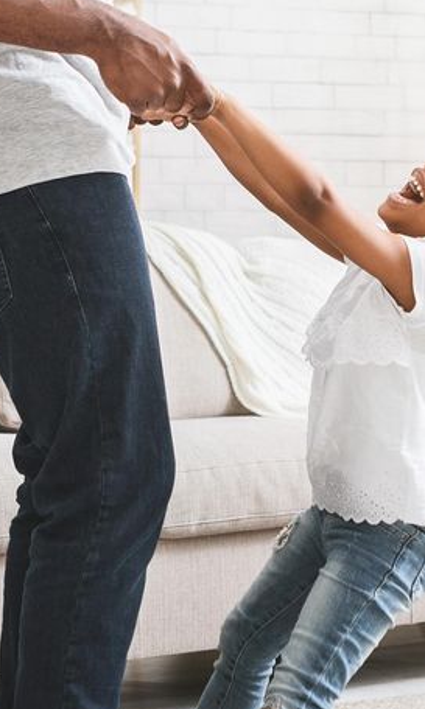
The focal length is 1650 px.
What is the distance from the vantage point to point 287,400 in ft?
11.1

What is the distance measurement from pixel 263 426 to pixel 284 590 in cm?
96

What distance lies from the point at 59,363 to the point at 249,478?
1.24 metres

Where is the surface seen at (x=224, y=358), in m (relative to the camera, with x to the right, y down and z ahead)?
(0.03, 0.01, 3.41)

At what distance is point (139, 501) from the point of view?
1.63 m

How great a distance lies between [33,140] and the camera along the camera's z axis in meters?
1.56

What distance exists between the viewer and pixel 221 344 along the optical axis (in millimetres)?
3421

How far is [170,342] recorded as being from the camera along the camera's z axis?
3397mm

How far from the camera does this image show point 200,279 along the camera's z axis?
3.52 metres

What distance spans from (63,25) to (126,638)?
0.62m

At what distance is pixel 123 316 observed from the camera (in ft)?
5.24

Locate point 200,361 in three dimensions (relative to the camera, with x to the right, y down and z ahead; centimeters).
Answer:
(-3, 1, 339)

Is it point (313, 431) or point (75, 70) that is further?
point (313, 431)

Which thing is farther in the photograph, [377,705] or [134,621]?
[377,705]

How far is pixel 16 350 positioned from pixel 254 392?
1.77m

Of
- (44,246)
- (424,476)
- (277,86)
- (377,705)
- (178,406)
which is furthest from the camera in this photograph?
(277,86)

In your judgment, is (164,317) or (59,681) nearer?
(59,681)

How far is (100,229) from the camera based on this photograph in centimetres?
159

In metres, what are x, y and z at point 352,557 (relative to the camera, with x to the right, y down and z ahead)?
(0.16, 0.23, 1.93)

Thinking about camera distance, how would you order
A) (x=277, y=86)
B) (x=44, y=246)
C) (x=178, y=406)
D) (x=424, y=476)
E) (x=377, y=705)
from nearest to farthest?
1. (x=44, y=246)
2. (x=424, y=476)
3. (x=377, y=705)
4. (x=178, y=406)
5. (x=277, y=86)

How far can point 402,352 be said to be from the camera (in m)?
1.94

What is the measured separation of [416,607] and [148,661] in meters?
0.58

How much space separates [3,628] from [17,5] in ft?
2.45
